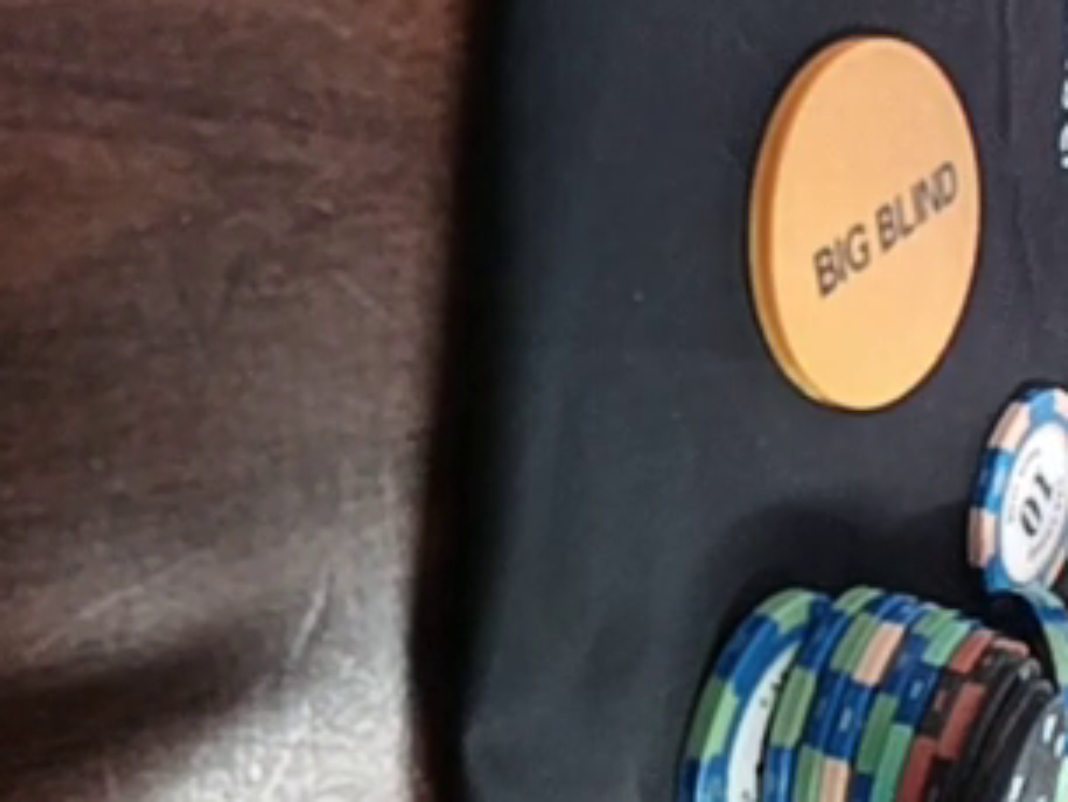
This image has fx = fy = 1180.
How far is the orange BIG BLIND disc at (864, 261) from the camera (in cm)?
15.1
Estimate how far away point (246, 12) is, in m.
0.10
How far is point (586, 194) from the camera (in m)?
0.12
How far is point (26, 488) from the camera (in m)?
0.09
